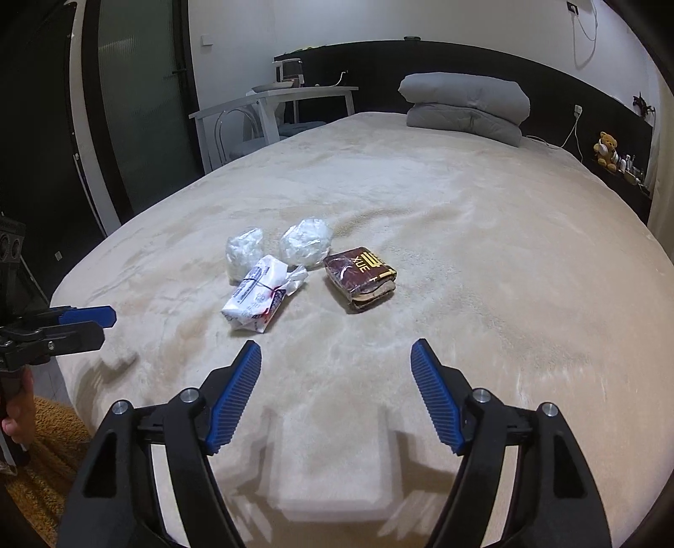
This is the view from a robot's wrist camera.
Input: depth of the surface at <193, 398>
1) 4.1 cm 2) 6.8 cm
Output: 2
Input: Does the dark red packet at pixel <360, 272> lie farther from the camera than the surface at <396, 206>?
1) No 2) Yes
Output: 1
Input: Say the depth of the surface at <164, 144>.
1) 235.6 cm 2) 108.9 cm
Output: 2
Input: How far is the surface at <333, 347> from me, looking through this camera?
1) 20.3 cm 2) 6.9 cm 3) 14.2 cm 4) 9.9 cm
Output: 1
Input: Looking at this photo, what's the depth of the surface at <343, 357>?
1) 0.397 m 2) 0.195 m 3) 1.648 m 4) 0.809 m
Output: 2
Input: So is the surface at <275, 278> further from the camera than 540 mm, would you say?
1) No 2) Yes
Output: 1
